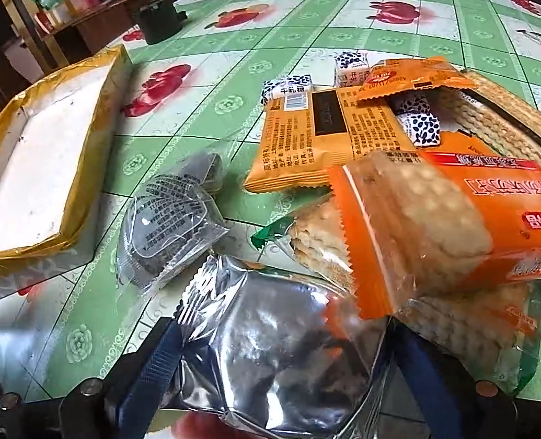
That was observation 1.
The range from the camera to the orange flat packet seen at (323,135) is 15.0 centimeters.
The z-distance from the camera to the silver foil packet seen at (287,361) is 9.2 centimeters.
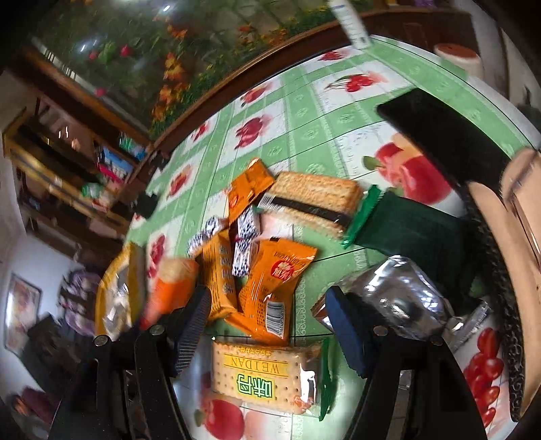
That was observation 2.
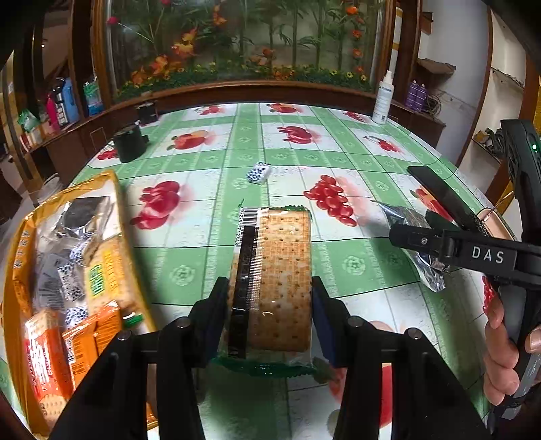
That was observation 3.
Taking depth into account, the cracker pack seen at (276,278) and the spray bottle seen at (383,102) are 61.8 centimeters apart.
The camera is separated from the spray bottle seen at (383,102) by 45.5 centimeters.
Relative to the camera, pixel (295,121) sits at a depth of 42.9 centimeters.
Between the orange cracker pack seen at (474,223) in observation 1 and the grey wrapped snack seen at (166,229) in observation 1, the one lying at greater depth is the grey wrapped snack.
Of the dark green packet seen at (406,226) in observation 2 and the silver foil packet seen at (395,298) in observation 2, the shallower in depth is the silver foil packet.
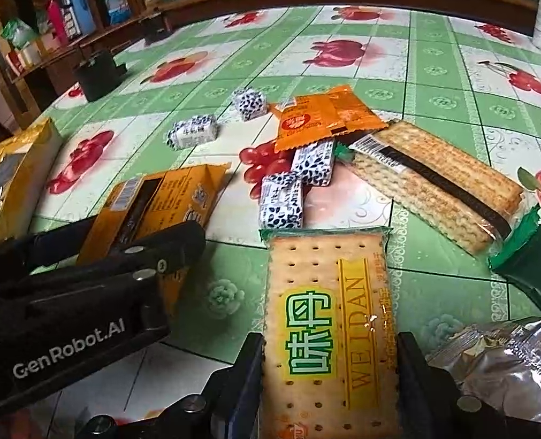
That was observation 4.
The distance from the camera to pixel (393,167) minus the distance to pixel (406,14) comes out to -26.1 centimeters.
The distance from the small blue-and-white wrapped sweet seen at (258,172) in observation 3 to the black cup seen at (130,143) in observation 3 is 25.1 centimeters.
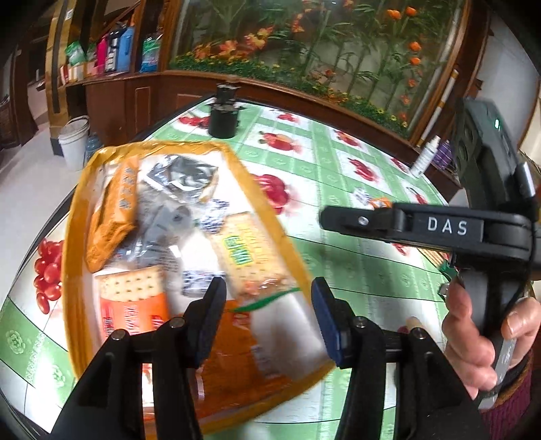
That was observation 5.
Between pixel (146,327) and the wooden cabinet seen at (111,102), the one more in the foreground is pixel (146,327).
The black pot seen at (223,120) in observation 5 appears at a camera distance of 33.8 centimeters.
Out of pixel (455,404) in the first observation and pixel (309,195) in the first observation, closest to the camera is pixel (455,404) in the first observation.
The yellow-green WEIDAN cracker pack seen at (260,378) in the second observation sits 11.9 centimeters from the camera.
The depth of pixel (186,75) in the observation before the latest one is 35.5 centimeters.
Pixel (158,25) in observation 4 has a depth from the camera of 52.8 centimeters.
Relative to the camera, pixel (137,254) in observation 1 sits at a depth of 12.6 centimeters.
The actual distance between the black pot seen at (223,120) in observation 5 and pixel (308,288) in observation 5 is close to 32.1 centimeters.
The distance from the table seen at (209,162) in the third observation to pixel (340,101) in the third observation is 118.9 centimeters.
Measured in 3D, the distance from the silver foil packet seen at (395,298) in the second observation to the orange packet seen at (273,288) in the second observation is 8.7 centimeters.
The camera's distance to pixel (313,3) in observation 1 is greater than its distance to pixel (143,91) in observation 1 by 5.8 centimeters.
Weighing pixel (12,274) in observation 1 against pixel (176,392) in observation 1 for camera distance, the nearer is pixel (176,392) in observation 1.
